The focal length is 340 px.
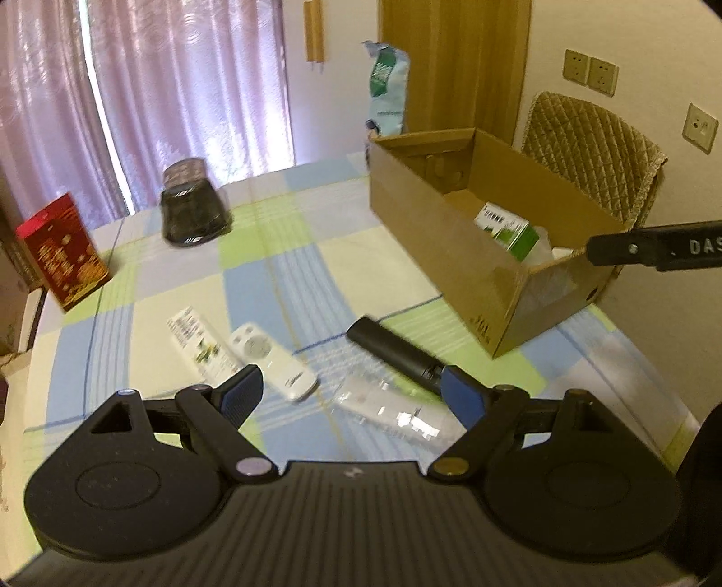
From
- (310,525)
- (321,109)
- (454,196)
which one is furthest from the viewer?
(321,109)

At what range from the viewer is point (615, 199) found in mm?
607

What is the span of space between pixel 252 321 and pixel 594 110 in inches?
34.80

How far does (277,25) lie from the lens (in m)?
1.038

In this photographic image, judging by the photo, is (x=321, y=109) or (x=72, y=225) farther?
(x=321, y=109)

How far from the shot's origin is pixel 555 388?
310 mm

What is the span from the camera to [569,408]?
2.95 inches

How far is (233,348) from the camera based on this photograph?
35.0cm

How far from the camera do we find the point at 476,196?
59.1 cm

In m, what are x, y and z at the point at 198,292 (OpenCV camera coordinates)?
(-0.213, 0.007, 0.429)

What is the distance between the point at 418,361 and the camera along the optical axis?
1.098 feet

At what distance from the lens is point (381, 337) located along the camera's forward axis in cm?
36.2

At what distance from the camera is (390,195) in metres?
0.468

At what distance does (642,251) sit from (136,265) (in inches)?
24.36

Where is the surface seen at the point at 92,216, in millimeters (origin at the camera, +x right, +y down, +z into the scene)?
(-1197, -330, 1178)

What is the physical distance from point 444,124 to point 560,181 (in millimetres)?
490

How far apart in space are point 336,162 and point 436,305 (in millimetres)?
444

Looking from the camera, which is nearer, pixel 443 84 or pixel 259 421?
pixel 259 421

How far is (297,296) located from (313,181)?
0.314 metres

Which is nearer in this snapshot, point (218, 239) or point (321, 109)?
point (218, 239)

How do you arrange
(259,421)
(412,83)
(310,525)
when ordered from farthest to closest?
(412,83) > (259,421) > (310,525)

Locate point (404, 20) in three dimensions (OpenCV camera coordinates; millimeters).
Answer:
(111, -582, 557)

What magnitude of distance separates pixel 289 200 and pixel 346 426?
428mm
